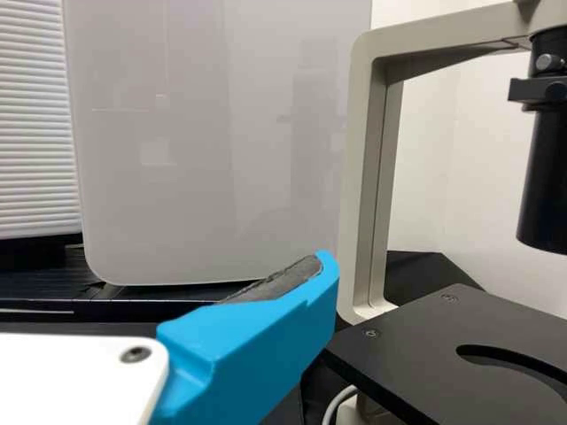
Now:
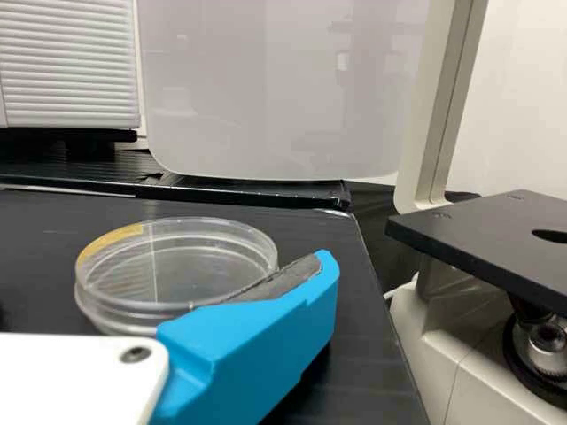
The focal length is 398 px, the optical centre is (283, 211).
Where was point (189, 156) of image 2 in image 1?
[130, 266]
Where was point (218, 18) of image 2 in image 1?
[154, 136]
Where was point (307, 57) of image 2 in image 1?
[244, 166]
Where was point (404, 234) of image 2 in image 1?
[333, 360]
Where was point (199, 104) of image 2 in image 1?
[139, 215]
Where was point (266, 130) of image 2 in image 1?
[208, 235]
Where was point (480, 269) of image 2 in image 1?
[400, 409]
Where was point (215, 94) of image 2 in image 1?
[155, 205]
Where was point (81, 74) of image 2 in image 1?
[25, 184]
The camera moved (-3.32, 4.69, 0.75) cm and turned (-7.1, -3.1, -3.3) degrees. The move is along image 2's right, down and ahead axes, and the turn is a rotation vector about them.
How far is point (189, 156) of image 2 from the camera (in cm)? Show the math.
Same point in image 1: (130, 266)
Lens distortion: small
Without the rotation = (130, 266) rotated by (7.1, 3.1, 3.3) degrees = (154, 208)
Disparity in y = 208 - 156 = 52 px
Pixels from centre = 208 - 211 = -3 px
Depth = (focal length · move down - pixels from centre · move ahead) / disparity = (398 · 4.69 - (-3) · 0.75) / 52 = (1866.62 - (-2.25)) / 52 = 1868.87 / 52 = 35.9 cm
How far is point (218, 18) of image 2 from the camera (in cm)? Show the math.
Same point in image 1: (154, 136)
Lens distortion: small
Without the rotation = (154, 136) rotated by (7.1, 3.1, 3.3) degrees = (180, 78)
Disparity in y = 78 - 18 = 60 px
Pixels from centre = 78 - 211 = -133 px
Depth = (focal length · move down - pixels from centre · move ahead) / disparity = (398 · 4.69 - (-133) · 0.75) / 60 = (1866.62 - (-99.75)) / 60 = 1966.37 / 60 = 32.8 cm
